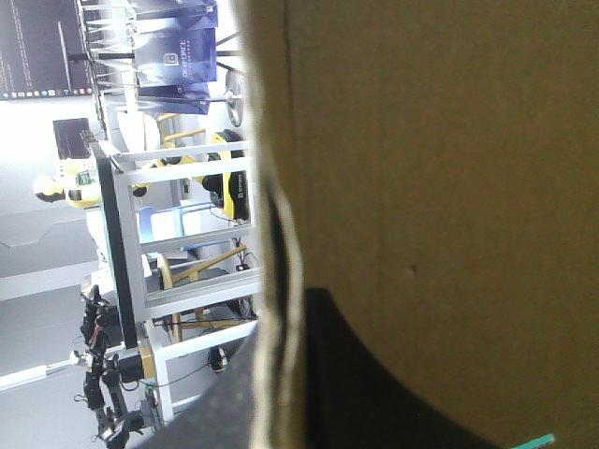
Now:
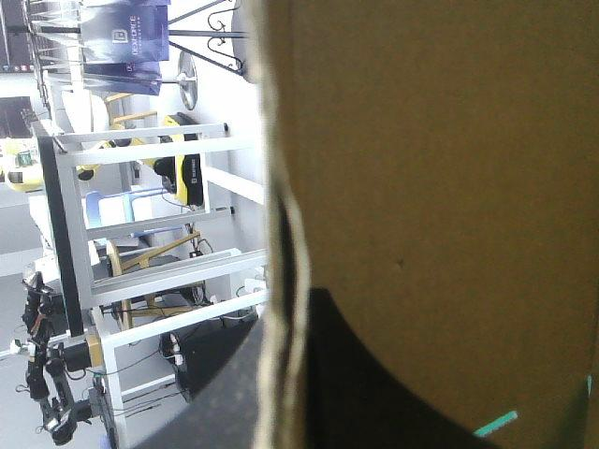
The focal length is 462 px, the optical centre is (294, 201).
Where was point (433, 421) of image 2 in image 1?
on the gripper
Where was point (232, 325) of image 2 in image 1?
hidden
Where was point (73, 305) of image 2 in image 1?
[127, 317]
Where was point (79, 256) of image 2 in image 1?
[133, 270]
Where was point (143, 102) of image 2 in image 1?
[192, 120]
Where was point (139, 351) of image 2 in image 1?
[190, 364]
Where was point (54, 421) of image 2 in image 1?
[109, 431]
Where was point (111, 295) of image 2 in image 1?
[163, 308]
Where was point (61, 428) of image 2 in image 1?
[115, 438]
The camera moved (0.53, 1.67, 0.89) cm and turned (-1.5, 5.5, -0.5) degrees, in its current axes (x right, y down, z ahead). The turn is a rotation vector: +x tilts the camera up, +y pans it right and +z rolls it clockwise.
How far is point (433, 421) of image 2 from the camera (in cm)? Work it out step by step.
Match in image 1: it moves with the camera, so can't triangulate
Depth: about 6.3 cm
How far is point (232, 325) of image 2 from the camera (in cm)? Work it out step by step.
Match in image 1: hidden, so can't triangulate
Depth: about 358.6 cm
